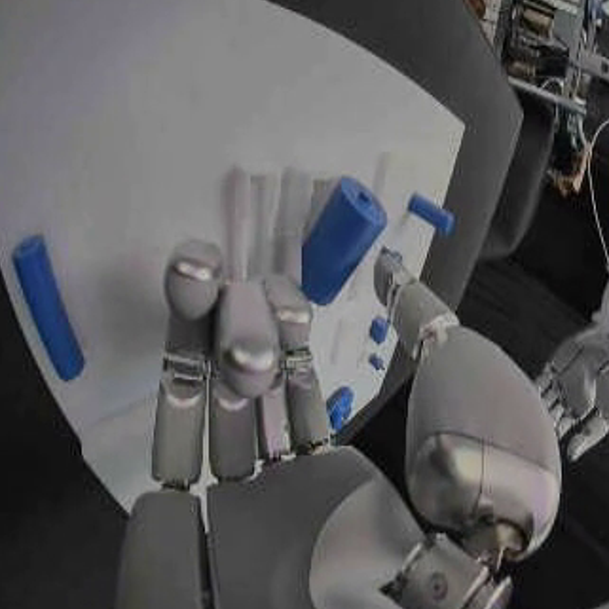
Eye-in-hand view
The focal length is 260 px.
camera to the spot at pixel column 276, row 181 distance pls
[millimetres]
130 mm
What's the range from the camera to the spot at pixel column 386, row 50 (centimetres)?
13.7 cm
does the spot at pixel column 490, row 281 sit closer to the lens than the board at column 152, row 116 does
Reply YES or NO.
NO
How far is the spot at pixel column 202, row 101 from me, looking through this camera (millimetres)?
94 mm
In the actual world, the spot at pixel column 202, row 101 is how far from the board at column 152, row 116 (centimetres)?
2.2 cm
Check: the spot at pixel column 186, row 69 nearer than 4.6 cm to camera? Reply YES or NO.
NO
